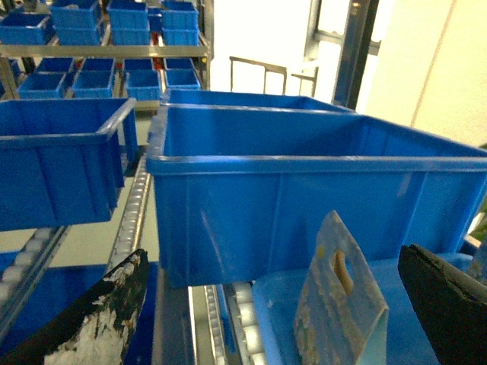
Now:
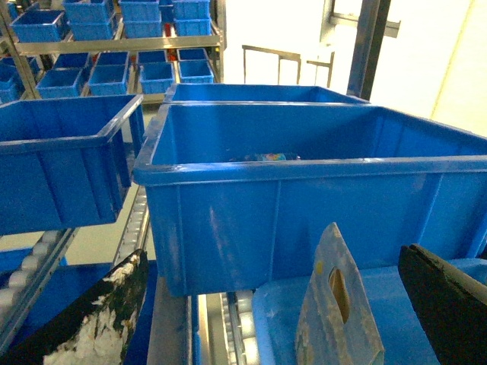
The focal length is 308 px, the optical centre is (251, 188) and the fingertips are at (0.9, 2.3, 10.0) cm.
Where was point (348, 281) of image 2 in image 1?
[349, 259]
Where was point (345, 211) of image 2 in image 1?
[339, 205]
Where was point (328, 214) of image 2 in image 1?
[323, 208]
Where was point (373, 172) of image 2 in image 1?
[365, 169]
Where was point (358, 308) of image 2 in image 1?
[361, 279]
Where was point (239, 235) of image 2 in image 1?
[241, 227]
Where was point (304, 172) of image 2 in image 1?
[304, 167]
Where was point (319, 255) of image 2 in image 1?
[320, 240]
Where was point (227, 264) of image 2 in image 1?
[229, 255]
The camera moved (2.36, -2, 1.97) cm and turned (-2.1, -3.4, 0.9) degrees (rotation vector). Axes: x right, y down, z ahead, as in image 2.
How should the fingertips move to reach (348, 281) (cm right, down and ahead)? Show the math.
Same point in image 1: (349, 259)
Lens distortion: small
Without the rotation = (349, 259) rotated by (2.1, 3.4, -0.9) degrees = (370, 247)
Disparity in y = 247 - 281 = -34 px
Pixels from centre = 247 - 188 = 59 px
Depth = (focal length * move down - pixels from centre * move ahead) / disparity = (308 * (-2) - 59 * 1.97) / (-34) = (-616 - 116.23) / (-34) = -732.23 / (-34) = 21.5 cm
Right of the camera = (x - centre x) * depth / focal length = (348 - 251) * 21.5 / 308 = 6.8 cm
Down from the camera = (y - centre y) * depth / focal length = (281 - 188) * 21.5 / 308 = 6.5 cm
From the fingertips = (right, down, depth) - fingertips = (6.8, 6.5, 21.5) - (0.9, 2.3, 10.0) = (5.9, 4.2, 11.5) cm
Between the fingers? no
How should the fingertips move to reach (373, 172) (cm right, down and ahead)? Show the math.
Same point in image 1: (365, 169)
Lens distortion: small
Without the rotation = (365, 169) rotated by (2.1, 3.4, -0.9) degrees = (386, 155)
Disparity in y = 155 - 172 = -17 px
Pixels from centre = 155 - 188 = -33 px
Depth = (focal length * move down - pixels from centre * move ahead) / disparity = (308 * (-2) - (-33) * 1.97) / (-17) = (-616 - (-65.01)) / (-17) = -550.99 / (-17) = 32.4 cm
Right of the camera = (x - centre x) * depth / focal length = (373 - 251) * 32.4 / 308 = 12.8 cm
Down from the camera = (y - centre y) * depth / focal length = (172 - 188) * 32.4 / 308 = -1.7 cm
From the fingertips = (right, down, depth) - fingertips = (12.8, -1.7, 32.4) - (0.9, 2.3, 10.0) = (11.9, -4.0, 22.4) cm
Between the fingers? no
